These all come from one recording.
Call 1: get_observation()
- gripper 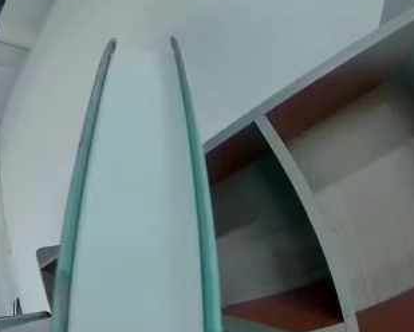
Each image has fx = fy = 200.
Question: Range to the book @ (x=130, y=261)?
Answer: 2.6 inches

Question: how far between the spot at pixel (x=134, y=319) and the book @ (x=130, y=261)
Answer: 0.9 inches

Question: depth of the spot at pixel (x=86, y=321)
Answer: 1.9 inches

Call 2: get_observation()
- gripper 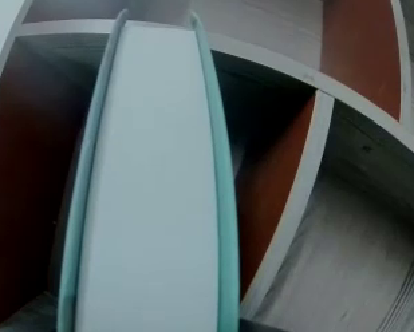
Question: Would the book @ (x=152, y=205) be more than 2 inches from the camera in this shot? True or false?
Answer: True

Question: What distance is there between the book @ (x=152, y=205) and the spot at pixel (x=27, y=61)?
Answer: 6.6 inches

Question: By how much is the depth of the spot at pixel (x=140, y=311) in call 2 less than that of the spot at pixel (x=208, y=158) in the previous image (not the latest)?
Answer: 7.5 inches

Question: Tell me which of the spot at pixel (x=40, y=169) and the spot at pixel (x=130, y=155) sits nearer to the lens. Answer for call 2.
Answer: The spot at pixel (x=130, y=155)

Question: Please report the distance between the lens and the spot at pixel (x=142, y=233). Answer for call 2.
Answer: 2.5 inches

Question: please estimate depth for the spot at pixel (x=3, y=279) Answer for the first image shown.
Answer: 38.1 inches

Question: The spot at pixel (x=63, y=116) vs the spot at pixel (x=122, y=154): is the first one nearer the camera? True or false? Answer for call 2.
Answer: False

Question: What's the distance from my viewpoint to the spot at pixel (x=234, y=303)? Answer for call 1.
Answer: 11.8 inches

